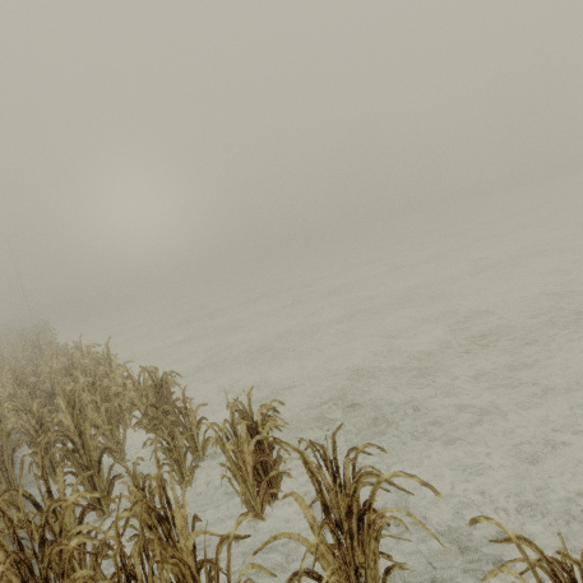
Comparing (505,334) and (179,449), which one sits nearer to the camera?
(179,449)

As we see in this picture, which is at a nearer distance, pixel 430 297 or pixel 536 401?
pixel 536 401

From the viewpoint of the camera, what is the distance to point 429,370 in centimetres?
788

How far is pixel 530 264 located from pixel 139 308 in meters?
34.9

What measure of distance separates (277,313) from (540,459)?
13042mm

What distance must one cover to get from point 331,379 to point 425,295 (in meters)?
6.44

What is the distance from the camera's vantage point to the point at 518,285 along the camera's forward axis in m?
12.2

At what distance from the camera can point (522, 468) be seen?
4686mm

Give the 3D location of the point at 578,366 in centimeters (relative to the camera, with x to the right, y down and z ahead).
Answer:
(443, 121, 672)

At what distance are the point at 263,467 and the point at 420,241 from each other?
2624cm

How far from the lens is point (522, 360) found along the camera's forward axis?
24.3ft

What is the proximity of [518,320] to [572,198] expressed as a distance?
24230 millimetres

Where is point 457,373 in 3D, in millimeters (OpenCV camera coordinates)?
(2926, 1491, 7492)

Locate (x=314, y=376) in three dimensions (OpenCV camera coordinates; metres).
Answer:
(0.48, 1.92, 8.99)

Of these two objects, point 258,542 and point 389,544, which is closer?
point 389,544

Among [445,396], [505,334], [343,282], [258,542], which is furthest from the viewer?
[343,282]

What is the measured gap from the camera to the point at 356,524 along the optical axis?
3354 mm

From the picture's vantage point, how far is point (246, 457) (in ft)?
14.5

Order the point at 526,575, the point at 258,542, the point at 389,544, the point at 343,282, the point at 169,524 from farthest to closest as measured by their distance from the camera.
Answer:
the point at 343,282 > the point at 258,542 > the point at 389,544 > the point at 526,575 > the point at 169,524

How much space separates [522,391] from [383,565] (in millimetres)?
3841
